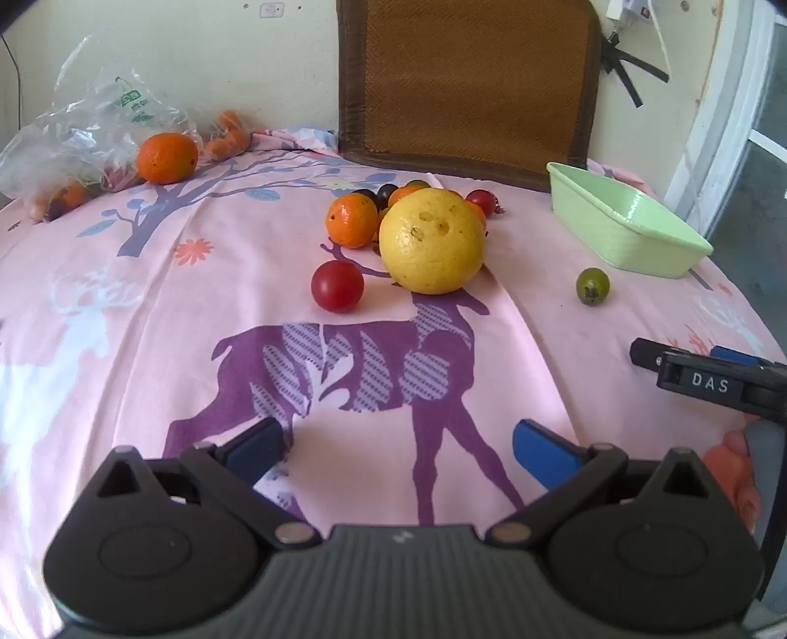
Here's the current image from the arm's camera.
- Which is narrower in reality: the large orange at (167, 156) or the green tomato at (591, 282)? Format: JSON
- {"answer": "green tomato"}
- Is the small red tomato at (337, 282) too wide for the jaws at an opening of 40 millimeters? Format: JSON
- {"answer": false}
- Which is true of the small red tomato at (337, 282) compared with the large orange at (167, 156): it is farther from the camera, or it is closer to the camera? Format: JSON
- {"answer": "closer"}
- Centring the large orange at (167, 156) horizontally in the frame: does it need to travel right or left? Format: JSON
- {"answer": "right"}
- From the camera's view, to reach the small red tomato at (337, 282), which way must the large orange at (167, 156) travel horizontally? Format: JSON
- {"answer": "right"}
